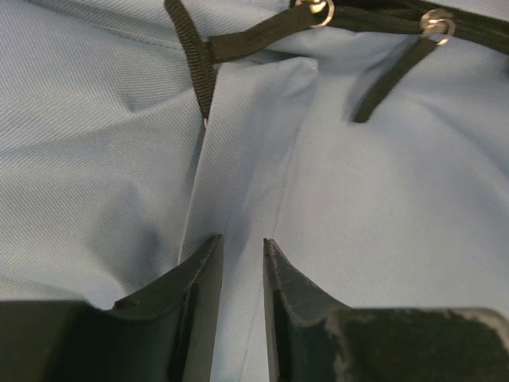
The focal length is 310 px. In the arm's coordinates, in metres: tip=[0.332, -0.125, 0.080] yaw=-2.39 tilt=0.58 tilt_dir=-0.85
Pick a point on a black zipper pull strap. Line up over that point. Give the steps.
Black zipper pull strap: pixel (437, 21)
Going straight down, the gripper lands at: (243, 227)
Offset right in the picture ≈ 0.082 m
Offset up in the picture ≈ 0.099 m
Picture right, in the arm's axes = (cos(yaw), sin(yaw)) = (cos(-2.39), sin(-2.39)) = (-0.731, -0.683)
Picture up, in the arm's axes = (-sin(yaw), cos(yaw)) = (0.683, -0.731)
Move = offset right * picture right + offset up * picture up = 0.082 * (-0.731, -0.683) + 0.099 * (0.683, -0.731) = (0.008, -0.128) m
Goal = tip + move = (0.332, -0.125) + (0.008, -0.128) = (0.340, -0.253) m
Distance to move = sqrt(0.008^2 + (-0.128)^2) = 0.128 m
Lined up to begin with (within 0.02 m)? 0.128 >= 0.02, so no
